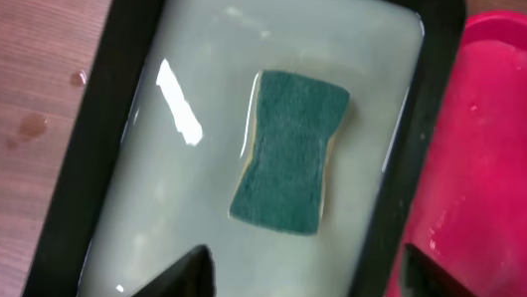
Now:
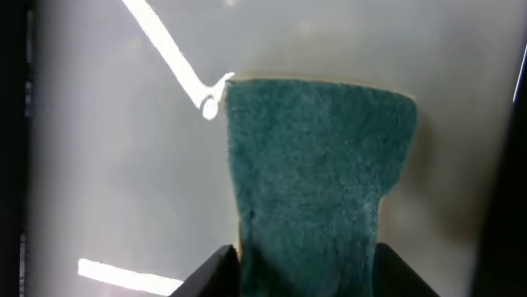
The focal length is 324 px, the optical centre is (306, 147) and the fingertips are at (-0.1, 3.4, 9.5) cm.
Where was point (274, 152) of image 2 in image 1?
[280, 106]
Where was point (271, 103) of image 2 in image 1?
[283, 83]
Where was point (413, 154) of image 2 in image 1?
[346, 119]
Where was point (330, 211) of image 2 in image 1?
[303, 139]
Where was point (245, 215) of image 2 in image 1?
[258, 139]
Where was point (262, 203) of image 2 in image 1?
[268, 133]
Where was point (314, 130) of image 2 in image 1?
[300, 97]
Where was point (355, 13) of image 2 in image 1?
[327, 45]
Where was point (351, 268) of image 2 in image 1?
[309, 172]
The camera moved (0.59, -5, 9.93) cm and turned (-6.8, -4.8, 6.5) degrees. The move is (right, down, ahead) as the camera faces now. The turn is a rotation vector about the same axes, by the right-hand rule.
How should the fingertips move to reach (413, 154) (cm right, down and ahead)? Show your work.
In image 1: (346, 119)
Lens distortion: small
Without the rotation = (346, 119) rotated by (6.8, 4.8, -6.5) degrees = (369, 73)
Parallax in y = 73 - 154 = -81 px
Pixels from centre = 73 - 147 = -74 px
Depth = (focal length · move down - pixels from centre · move ahead) / parallax = (324 · (-5) - (-74) · 9.93) / (-81) = (-1620 - (-734.82)) / (-81) = -885.18 / (-81) = 10.9 cm
Right of the camera = (x - centre x) · depth / focal length = (413 - 306) · 10.9 / 324 = 3.6 cm
Down from the camera = (y - centre y) · depth / focal length = (154 - 147) · 10.9 / 324 = 0.2 cm
Offset = (right, down, depth) - fingertips = (3.6, 0.2, 10.9) - (-0.1, 3.4, 9.5) = (3.7, -3.2, 1.4) cm
Would the fingertips close on that exact spot? no
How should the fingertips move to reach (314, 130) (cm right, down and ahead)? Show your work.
In image 1: (300, 97)
Lens distortion: small
Without the rotation = (300, 97) rotated by (6.8, 4.8, -6.5) degrees = (319, 56)
Parallax in y = 56 - 130 = -74 px
Pixels from centre = 56 - 147 = -91 px
Depth = (focal length · move down - pixels from centre · move ahead) / parallax = (324 · (-5) - (-91) · 9.93) / (-74) = (-1620 - (-903.63)) / (-74) = -716.37 / (-74) = 9.7 cm
Right of the camera = (x - centre x) · depth / focal length = (314 - 306) · 9.7 / 324 = 0.2 cm
Down from the camera = (y - centre y) · depth / focal length = (130 - 147) · 9.7 / 324 = -0.5 cm
Offset = (right, down, depth) - fingertips = (0.2, -0.5, 9.7) - (-0.1, 3.4, 9.5) = (0.3, -3.9, 0.2) cm
Would the fingertips close on that exact spot? no
